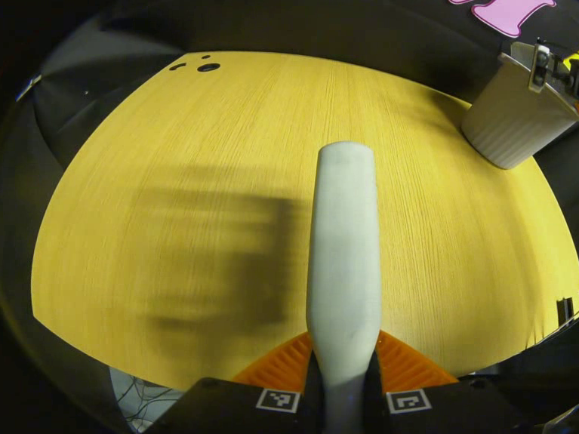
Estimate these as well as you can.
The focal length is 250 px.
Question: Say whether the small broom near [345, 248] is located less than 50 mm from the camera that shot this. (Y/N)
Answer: N

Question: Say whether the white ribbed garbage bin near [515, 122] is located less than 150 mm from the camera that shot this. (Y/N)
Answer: N

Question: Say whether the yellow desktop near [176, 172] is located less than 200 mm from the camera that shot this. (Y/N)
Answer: N

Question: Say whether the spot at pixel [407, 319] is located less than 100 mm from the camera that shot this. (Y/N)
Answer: N

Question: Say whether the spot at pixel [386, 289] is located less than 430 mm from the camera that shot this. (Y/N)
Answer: Y

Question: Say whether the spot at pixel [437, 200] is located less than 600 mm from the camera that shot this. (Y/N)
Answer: Y

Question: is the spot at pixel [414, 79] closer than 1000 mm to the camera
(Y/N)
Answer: Y

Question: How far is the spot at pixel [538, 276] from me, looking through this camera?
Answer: 241 mm

